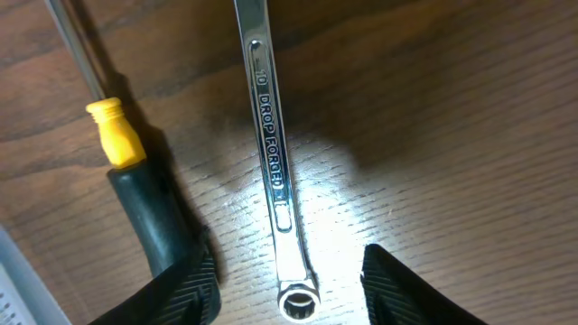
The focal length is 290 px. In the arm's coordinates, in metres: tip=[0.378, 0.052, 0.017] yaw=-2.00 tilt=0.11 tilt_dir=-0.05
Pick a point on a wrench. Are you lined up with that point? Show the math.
Wrench: pixel (298, 298)
Going straight down, the gripper lands at: (288, 228)
Gap right in the image ~ 0.005 m
Gap up in the image ~ -0.036 m
Image right, in the arm's axes = (cos(yaw), sin(yaw)) = (cos(-2.00), sin(-2.00)) = (-0.416, -0.909)
Image up, in the arm's axes = (-sin(yaw), cos(yaw)) = (0.909, -0.416)
Move = gap right * image right + gap up * image up = 0.005 * (-0.416, -0.909) + (-0.036) * (0.909, -0.416) = (-0.035, 0.010) m
New position = tip + move = (0.378, 0.052) + (-0.035, 0.010) = (0.343, 0.062) m
Length of the move = sqrt((-0.035)**2 + 0.010**2) = 0.036 m
Lined up (within 0.02 m)? 0.036 >= 0.02, so no
